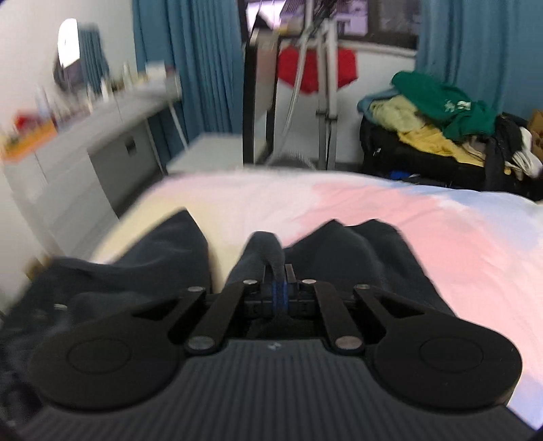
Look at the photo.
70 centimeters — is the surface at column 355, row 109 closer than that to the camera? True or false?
false
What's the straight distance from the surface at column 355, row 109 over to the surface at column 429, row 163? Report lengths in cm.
roughly 65.6 centimeters
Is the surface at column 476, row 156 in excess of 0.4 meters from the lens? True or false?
true
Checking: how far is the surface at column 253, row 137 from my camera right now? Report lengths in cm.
roughly 90.6 centimeters
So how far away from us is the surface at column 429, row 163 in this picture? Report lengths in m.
roughly 0.976 meters
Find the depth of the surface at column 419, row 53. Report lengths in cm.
roughly 107.5 centimeters
